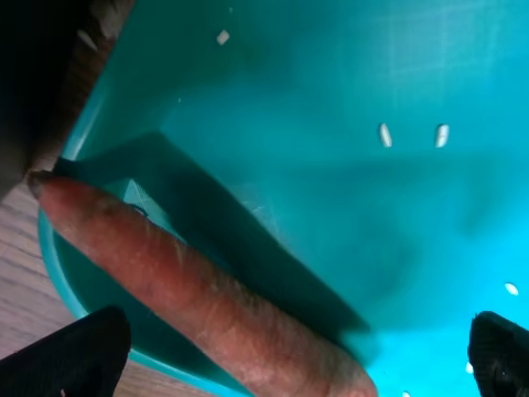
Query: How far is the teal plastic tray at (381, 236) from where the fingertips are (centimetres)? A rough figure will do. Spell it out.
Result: Four centimetres
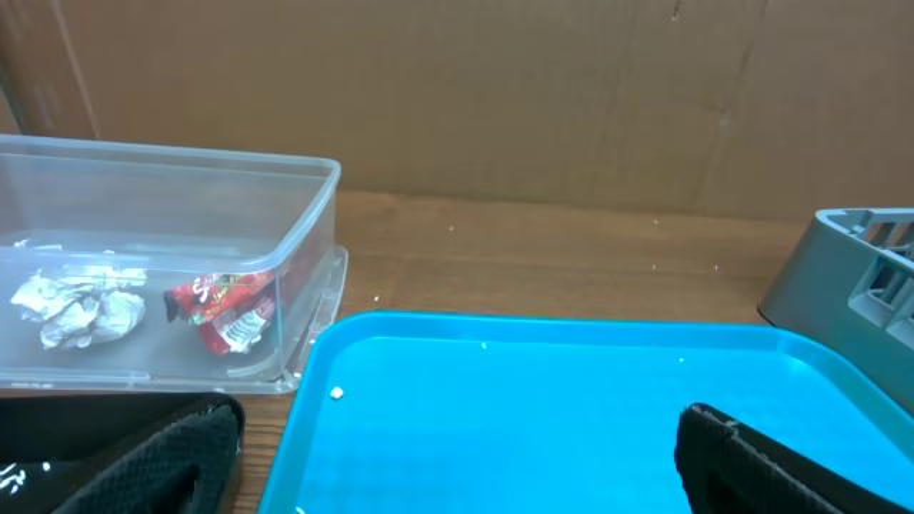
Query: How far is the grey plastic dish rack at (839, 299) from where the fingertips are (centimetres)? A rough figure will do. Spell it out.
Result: Forty-one centimetres
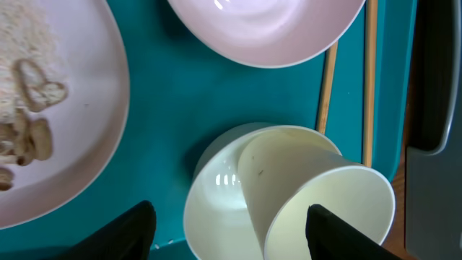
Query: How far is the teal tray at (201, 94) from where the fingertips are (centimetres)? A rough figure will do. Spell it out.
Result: Ten centimetres
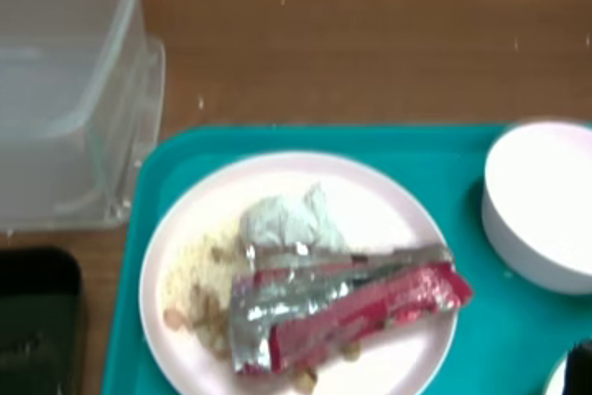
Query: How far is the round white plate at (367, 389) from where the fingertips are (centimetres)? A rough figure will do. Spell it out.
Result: Twenty-one centimetres
